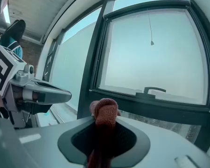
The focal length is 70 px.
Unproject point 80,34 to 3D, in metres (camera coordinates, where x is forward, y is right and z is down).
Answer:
(1.020, -0.431, -0.846)

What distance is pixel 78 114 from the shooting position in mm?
616

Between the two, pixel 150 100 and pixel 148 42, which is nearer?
pixel 150 100

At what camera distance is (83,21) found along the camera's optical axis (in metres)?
1.065

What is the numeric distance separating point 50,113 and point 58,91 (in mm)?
1553

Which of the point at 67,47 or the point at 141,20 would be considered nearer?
the point at 141,20

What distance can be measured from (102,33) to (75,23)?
53.05 inches

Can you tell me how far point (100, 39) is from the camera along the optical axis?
23.54 inches

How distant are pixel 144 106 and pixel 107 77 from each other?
0.377 meters

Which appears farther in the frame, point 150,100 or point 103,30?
point 103,30

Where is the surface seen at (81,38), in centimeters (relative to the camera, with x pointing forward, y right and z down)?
(95.7, -36.3, -70.7)

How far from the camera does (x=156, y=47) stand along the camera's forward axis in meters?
0.406

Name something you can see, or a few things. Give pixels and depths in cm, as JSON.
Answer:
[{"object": "cloth", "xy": [105, 110], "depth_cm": 8.6}]

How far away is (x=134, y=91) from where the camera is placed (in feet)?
1.544

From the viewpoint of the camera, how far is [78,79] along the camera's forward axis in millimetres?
868

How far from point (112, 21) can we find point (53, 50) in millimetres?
1902

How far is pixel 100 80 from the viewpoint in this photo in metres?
0.646

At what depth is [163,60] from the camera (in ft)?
1.238
